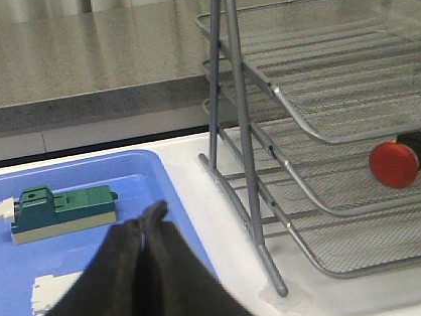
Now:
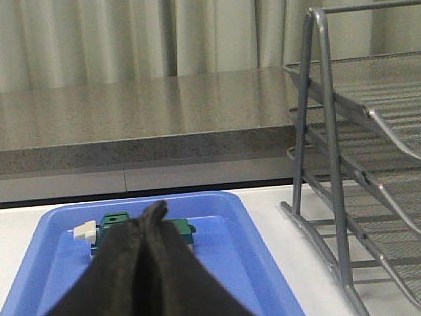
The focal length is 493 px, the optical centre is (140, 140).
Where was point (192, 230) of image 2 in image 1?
[114, 197]
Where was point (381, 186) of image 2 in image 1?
[286, 162]
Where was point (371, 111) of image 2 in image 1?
[276, 89]
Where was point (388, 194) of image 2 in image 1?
[293, 170]
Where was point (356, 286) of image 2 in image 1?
[267, 242]
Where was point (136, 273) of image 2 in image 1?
on the gripper
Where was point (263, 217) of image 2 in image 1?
[183, 171]
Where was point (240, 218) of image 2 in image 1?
[160, 180]
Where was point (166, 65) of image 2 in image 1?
out of view
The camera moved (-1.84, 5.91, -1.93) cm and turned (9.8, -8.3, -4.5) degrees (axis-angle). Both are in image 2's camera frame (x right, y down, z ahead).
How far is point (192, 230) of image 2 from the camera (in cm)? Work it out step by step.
Match in image 1: (114, 197)
Lens distortion: small
With the camera's turn undone = (114, 197) rotated by (-9.8, 8.3, 4.5) degrees = (178, 286)
Parallax in y = 286 - 230 = 56 px
Pixels from centre = 286 - 140 = 146 px
Depth = (focal length * move down - pixels from centre * move ahead) / parallax = (493 * 5.91 - 146 * (-1.93)) / 56 = (2913.63 - (-281.78)) / 56 = 3195.41 / 56 = 57.1 cm
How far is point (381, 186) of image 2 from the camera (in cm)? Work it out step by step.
Match in image 1: (286, 162)
Lens distortion: small
With the camera's turn undone = (286, 162) rotated by (-9.8, 8.3, 4.5) degrees = (367, 267)
Parallax in y = 267 - 186 = 81 px
Pixels from centre = 267 - 140 = 127 px
Depth = (focal length * move down - pixels from centre * move ahead) / parallax = (493 * 5.91 - 127 * (-1.93)) / 81 = (2913.63 - (-245.11)) / 81 = 3158.74 / 81 = 39.0 cm
